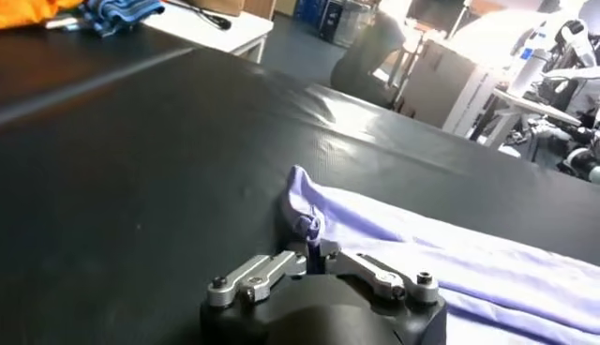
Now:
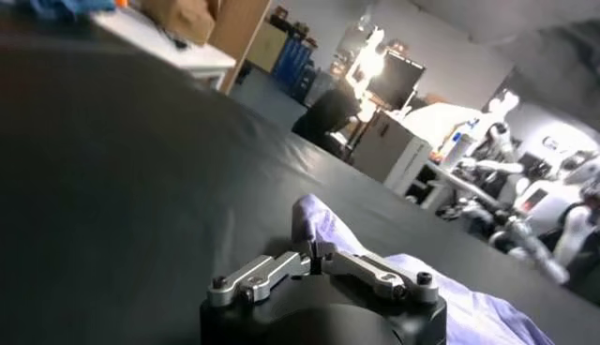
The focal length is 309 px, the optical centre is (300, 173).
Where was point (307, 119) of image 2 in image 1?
[347, 62]
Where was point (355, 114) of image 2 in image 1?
[400, 47]
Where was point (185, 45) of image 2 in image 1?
[227, 23]
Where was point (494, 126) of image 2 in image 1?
[566, 25]
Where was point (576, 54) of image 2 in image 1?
out of view
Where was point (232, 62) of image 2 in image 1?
[270, 25]
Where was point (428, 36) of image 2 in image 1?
out of view
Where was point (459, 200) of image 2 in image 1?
[526, 121]
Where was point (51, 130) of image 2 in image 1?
[182, 177]
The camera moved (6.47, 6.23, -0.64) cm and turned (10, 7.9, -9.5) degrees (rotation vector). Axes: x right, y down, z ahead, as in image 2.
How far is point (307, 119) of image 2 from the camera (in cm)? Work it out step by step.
Same point in image 1: (347, 62)
Lens distortion: small
Without the rotation = (347, 62) rotated by (-10, -7.9, 9.5) degrees = (315, 126)
Disparity in x = 315 - 307 = 8 px, too small to triangulate
Estimated depth: about 280.3 cm
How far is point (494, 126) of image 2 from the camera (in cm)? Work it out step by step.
Same point in image 1: (566, 25)
Lens distortion: small
Without the rotation = (566, 25) rotated by (-10, -7.9, 9.5) degrees = (502, 133)
Disparity in x = 502 - 494 = 8 px, too small to triangulate
Estimated depth: about 269.2 cm
